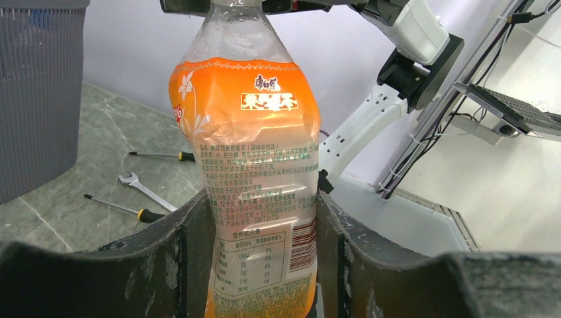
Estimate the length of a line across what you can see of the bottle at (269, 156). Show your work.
Actual span ≈ 5.2 cm
Opposite edges: (199, 168), (318, 149)
Apparent span = √((318 − 199)² + (168 − 149)²) = 121 px
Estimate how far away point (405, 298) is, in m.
0.046
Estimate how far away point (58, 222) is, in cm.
42.3
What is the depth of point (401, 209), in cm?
80.0
